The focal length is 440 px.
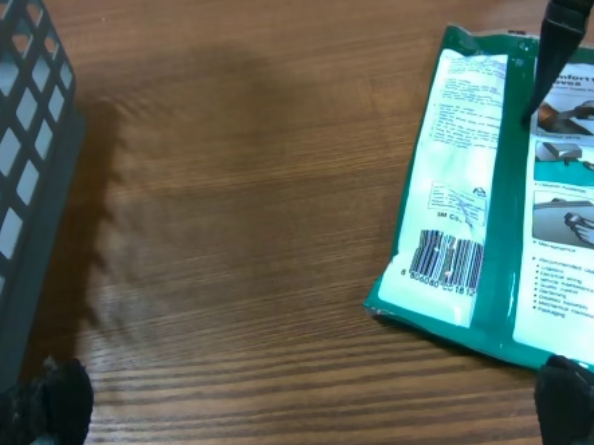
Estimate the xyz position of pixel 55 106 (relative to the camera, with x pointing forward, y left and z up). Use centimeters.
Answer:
(29.7, 16.0, 7.7)

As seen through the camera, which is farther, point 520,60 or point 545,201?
point 520,60

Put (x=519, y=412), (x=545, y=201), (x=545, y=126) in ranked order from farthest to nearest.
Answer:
1. (x=545, y=126)
2. (x=545, y=201)
3. (x=519, y=412)

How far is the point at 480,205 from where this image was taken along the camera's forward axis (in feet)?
0.82

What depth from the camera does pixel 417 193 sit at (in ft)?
0.86

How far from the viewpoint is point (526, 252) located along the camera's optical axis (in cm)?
22.8

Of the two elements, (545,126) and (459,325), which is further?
(545,126)

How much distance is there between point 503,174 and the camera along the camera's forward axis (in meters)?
0.26

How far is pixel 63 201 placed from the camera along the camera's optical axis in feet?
1.00

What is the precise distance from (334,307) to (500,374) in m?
0.09

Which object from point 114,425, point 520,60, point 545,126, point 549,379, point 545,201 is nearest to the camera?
point 549,379

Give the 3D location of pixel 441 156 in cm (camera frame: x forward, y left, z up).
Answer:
(27.8, -9.4, 4.3)

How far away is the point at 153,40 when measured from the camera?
1.446 feet

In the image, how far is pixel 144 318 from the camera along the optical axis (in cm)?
25.1

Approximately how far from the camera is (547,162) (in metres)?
0.26

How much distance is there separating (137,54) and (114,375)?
0.32 metres

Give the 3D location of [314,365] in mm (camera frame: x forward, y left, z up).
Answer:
(222, -9, -73)

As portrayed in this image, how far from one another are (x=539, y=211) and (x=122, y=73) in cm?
36.8

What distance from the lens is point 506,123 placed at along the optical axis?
286 millimetres

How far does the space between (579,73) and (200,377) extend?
0.33m

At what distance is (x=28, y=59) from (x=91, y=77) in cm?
15.2

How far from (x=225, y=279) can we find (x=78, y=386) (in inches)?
6.69

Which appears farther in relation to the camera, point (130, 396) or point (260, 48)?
point (260, 48)
